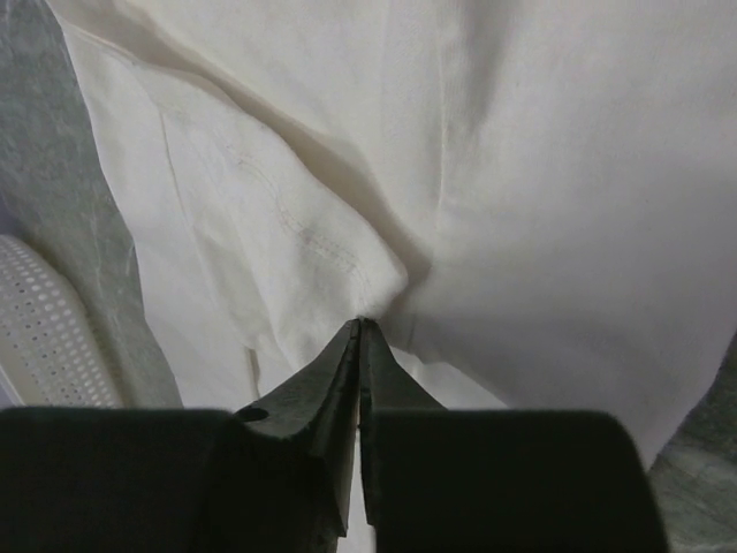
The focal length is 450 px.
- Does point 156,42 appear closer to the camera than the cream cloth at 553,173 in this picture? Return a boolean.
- false
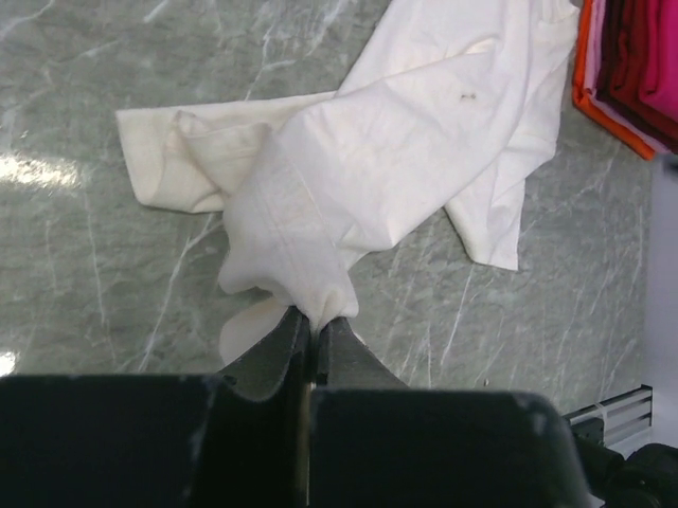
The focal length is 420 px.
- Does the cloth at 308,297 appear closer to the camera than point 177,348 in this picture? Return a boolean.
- true
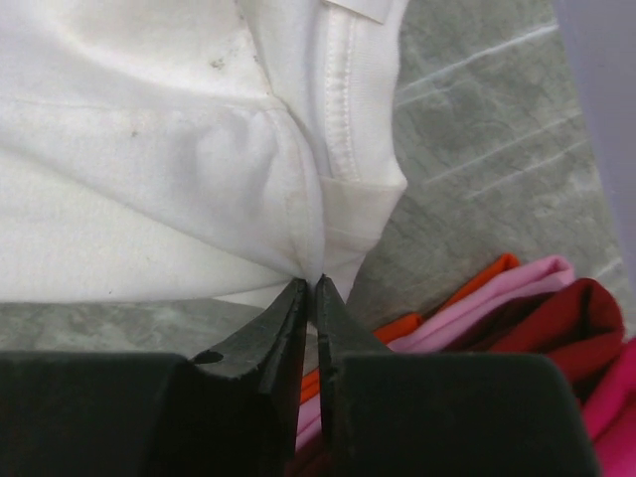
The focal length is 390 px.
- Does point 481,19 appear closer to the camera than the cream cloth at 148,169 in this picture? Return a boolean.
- false
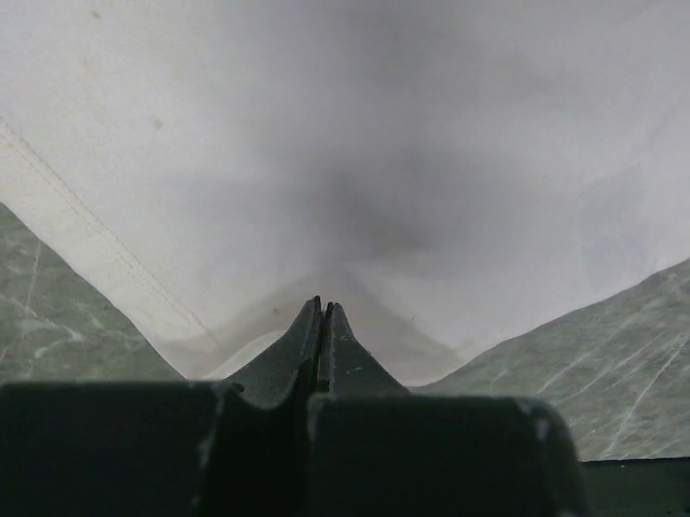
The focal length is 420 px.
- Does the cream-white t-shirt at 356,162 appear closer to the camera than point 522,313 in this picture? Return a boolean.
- true
